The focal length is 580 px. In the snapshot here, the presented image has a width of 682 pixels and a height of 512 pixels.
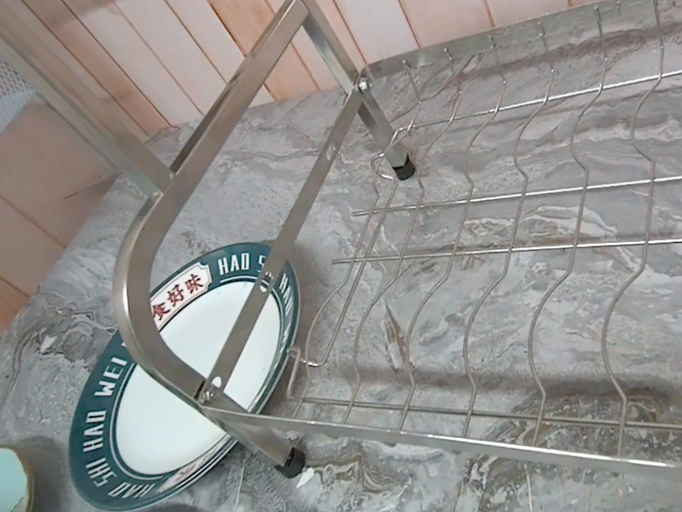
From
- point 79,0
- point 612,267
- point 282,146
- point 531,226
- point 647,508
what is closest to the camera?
point 647,508

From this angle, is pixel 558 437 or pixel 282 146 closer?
pixel 558 437

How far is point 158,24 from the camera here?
717 mm

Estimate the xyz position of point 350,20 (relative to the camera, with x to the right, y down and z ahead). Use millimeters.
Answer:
(15, -215, 585)

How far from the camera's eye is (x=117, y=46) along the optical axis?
2.546ft

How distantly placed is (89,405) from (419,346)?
0.282 meters

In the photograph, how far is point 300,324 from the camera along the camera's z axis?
17.38 inches

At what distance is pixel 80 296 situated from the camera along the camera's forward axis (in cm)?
67.2

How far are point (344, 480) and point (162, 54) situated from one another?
57.8cm

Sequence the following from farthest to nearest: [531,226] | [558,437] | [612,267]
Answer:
[531,226] > [612,267] > [558,437]

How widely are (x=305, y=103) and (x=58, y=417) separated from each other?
0.375 m

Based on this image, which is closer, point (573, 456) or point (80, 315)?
point (573, 456)

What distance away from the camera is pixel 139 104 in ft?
2.776

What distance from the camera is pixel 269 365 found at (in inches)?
16.67

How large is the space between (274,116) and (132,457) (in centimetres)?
38.1

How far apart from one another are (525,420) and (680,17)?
1.050 ft

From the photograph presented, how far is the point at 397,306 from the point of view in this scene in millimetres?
394

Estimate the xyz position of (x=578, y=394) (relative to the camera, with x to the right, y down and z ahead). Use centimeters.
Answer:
(12.3, 6.7, 28.0)

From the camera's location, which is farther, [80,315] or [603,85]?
[80,315]

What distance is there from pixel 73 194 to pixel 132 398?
41.5 cm

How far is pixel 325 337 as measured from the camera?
416 mm

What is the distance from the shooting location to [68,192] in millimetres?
819

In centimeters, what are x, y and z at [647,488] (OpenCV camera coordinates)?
(13.8, 9.7, 23.5)
